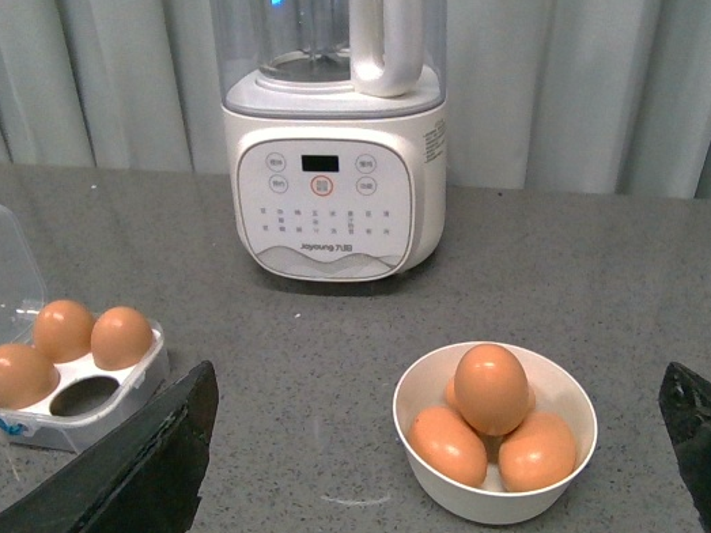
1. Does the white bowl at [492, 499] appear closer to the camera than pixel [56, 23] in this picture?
yes
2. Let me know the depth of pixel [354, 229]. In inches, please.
18.0 inches, roughly.
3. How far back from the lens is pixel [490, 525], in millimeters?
306 millimeters or so.
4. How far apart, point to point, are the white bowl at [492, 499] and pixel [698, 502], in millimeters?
About 208 millimeters.
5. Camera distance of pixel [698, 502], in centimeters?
Somewhere near 8.8 centimeters.
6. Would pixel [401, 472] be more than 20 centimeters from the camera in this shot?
yes
